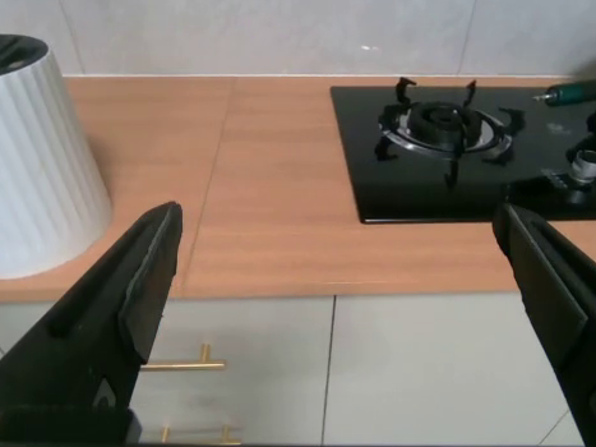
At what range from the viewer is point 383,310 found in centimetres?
48.2

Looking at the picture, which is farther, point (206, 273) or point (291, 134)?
point (291, 134)

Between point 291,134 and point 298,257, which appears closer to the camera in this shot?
point 298,257

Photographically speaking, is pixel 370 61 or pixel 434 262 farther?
pixel 370 61

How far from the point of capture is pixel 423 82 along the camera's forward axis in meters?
0.874

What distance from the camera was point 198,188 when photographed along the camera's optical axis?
0.565 metres

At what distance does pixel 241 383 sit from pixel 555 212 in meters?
0.488

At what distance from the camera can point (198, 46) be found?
2.782ft

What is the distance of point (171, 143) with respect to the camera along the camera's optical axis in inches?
25.75

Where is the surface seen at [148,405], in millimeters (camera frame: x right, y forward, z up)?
(-218, 610, -266)

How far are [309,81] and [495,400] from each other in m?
0.705

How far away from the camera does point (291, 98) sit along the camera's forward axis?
2.612 ft

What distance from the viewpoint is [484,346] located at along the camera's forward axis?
0.564 m

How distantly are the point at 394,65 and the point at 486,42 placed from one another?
0.649 ft

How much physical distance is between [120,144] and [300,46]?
0.426 m

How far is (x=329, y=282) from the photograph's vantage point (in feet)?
1.437

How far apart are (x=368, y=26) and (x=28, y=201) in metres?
0.705

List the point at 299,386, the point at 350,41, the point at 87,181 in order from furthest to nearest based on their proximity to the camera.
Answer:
1. the point at 350,41
2. the point at 299,386
3. the point at 87,181

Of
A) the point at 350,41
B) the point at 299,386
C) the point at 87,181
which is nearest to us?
the point at 87,181

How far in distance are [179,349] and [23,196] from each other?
245 millimetres

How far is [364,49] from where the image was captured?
865mm

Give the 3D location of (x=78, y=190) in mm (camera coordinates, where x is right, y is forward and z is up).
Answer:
(-224, 429, 33)

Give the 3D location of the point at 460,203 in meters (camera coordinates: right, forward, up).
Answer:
(0.216, 0.546, 0.026)
